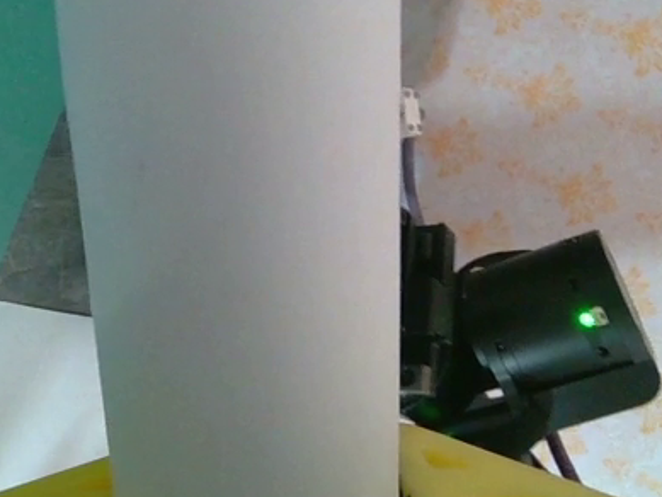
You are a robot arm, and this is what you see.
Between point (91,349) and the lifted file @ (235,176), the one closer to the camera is the lifted file @ (235,176).
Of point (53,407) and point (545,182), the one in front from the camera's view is point (53,407).
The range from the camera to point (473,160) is 62.6 cm.
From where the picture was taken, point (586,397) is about 28.9 cm away.
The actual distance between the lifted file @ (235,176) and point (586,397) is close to 27.3 cm.
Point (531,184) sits 61.2 cm from the camera.
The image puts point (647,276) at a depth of 58.9 cm.
